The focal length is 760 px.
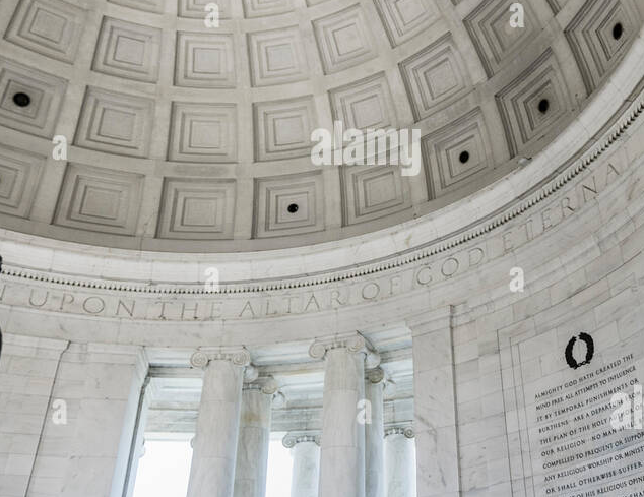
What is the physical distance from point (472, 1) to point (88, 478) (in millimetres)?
13229

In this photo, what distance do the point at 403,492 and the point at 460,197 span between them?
28.1 feet

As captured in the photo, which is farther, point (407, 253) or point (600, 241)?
point (407, 253)

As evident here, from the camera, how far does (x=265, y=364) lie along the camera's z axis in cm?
1753

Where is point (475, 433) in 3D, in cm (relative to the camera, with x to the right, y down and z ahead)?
(275, 326, 1354)

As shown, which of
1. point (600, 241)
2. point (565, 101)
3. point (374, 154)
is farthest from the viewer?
point (374, 154)

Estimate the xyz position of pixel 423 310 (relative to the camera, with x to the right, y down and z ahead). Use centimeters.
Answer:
(208, 125, 1549)

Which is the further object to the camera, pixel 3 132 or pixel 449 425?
pixel 3 132

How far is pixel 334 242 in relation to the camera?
1758cm

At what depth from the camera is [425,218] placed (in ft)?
53.6

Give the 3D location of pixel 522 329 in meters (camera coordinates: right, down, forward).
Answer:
(3.64, 1.46, 13.63)

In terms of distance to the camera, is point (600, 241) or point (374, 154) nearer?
point (600, 241)

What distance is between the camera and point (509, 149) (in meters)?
16.6

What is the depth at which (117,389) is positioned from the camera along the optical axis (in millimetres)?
16609

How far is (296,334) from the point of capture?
55.1ft

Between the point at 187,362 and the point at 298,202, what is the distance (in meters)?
4.84

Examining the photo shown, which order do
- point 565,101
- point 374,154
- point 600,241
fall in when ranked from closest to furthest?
point 600,241, point 565,101, point 374,154

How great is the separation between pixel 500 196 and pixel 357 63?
6214 millimetres

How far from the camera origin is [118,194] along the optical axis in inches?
770

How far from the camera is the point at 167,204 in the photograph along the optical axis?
19.7 m

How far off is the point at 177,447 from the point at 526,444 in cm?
1557

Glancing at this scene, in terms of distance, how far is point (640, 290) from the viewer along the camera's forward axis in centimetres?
1145

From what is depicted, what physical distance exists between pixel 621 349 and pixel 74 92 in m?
14.6
